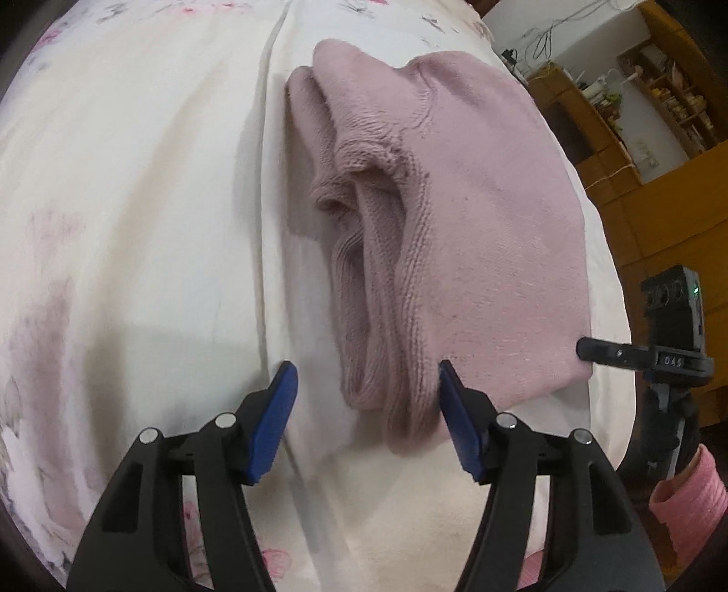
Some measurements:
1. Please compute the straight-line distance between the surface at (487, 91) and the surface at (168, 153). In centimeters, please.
That's roughly 23.4 cm.
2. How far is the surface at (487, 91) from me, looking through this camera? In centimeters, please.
It's roughly 16.2 cm from the lens.
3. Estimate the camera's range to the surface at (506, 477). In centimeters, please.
It's 5.2 cm away.
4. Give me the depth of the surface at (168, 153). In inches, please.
That's 4.7 in.
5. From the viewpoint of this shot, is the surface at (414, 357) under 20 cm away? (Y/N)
Y.
